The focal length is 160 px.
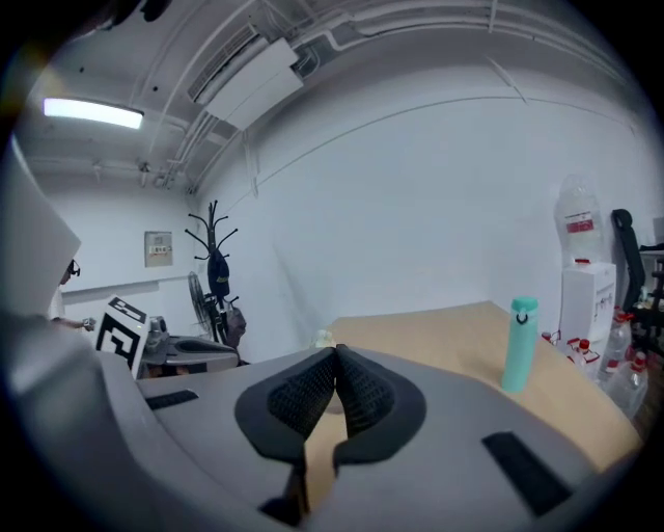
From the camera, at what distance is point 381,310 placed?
1107 mm

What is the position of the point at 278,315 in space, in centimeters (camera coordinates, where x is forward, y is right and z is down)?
(159.5, -55.4, 50.6)

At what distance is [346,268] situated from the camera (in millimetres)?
1222

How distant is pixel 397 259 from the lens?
3.424 feet

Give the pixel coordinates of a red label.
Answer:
(580, 223)

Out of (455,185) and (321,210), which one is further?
(321,210)

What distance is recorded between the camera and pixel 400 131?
3.164 feet

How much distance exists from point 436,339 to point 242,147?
10.146 feet

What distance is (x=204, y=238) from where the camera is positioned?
2.556 metres

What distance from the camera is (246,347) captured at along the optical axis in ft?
6.344

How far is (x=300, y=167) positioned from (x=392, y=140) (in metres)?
0.872

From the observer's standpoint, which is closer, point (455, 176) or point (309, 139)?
point (455, 176)

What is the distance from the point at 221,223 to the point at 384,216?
90.70 inches

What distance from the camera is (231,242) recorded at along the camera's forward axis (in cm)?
196.2

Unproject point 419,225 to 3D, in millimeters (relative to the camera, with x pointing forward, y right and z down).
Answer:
(968, 596, -279)

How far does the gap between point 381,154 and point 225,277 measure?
4.840 feet

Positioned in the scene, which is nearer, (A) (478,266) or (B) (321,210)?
(A) (478,266)

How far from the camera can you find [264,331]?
1731 millimetres

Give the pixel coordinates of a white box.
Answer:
[588, 300]
